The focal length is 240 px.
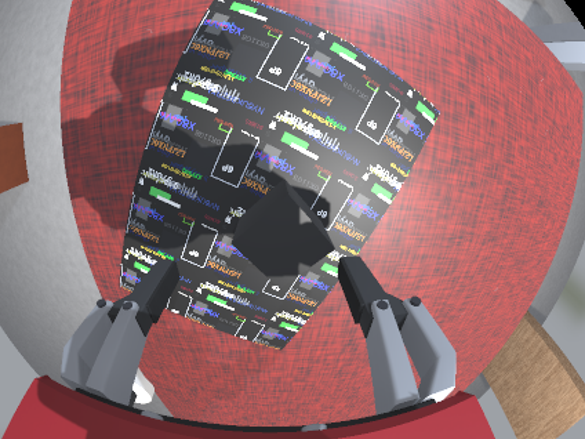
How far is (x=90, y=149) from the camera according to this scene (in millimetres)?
118

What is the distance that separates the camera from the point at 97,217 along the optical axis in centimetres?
13.7

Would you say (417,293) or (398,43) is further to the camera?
(417,293)

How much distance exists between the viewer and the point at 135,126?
11.9cm

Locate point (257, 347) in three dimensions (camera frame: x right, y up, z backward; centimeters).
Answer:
(-3.1, -11.9, -19.6)

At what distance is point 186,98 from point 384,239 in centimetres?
15.8

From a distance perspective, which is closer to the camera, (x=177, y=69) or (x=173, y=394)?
(x=177, y=69)

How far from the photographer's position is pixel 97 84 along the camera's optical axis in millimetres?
102

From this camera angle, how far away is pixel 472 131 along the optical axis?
0.137m

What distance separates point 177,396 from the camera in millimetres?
236

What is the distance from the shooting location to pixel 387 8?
103mm

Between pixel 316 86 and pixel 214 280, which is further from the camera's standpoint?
pixel 214 280

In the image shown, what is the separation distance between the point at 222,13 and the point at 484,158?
0.211 metres

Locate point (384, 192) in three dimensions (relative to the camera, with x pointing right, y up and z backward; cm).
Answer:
(5.7, 1.7, -13.9)

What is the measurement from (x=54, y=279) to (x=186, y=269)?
1.935 meters

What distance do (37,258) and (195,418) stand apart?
184.9 cm

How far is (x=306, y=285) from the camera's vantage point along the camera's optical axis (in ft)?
0.524
